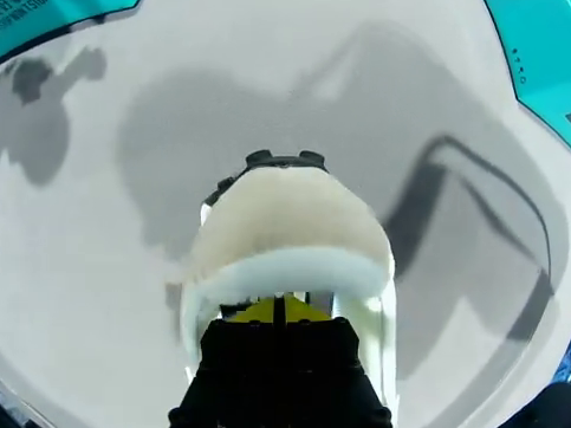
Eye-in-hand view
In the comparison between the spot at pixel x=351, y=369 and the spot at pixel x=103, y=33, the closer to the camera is the spot at pixel x=351, y=369.
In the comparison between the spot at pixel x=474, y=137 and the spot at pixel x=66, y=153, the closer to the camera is the spot at pixel x=66, y=153.
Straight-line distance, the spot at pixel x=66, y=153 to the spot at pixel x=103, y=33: 11.2 cm.
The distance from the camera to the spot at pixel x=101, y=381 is 15.2 cm.
